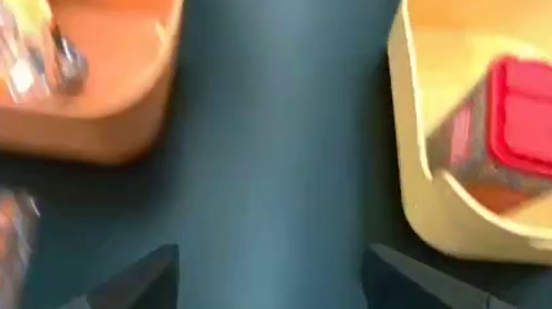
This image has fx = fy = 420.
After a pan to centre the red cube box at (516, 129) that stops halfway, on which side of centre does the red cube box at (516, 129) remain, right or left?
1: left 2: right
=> 2
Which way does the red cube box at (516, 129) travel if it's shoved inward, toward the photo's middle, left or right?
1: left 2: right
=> 1
